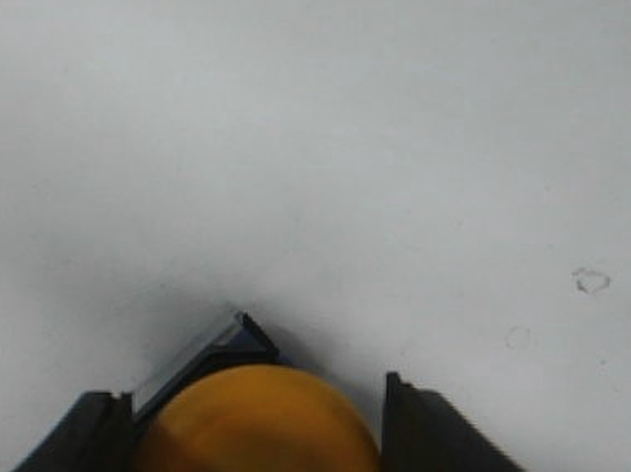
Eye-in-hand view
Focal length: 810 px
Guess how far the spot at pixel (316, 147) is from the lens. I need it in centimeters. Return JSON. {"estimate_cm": 19.6}
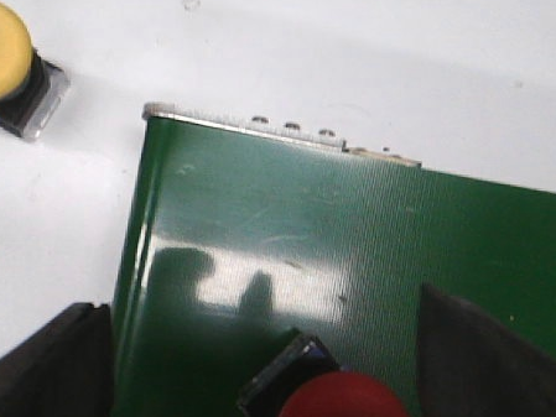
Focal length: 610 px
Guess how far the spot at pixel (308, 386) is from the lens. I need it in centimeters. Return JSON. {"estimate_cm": 18.0}
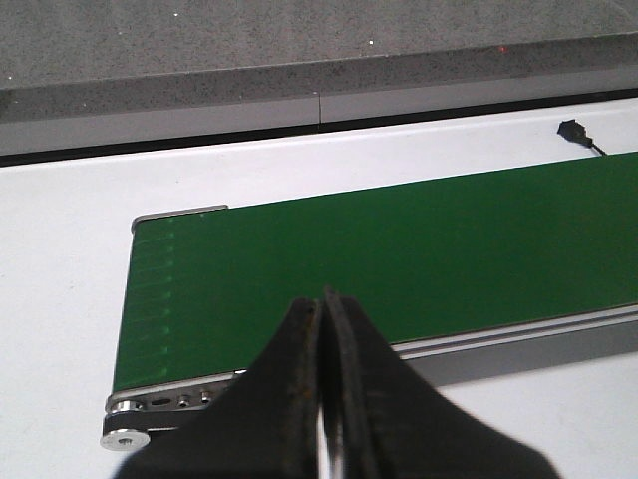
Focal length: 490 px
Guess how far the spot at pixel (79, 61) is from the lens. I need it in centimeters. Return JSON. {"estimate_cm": 54.5}
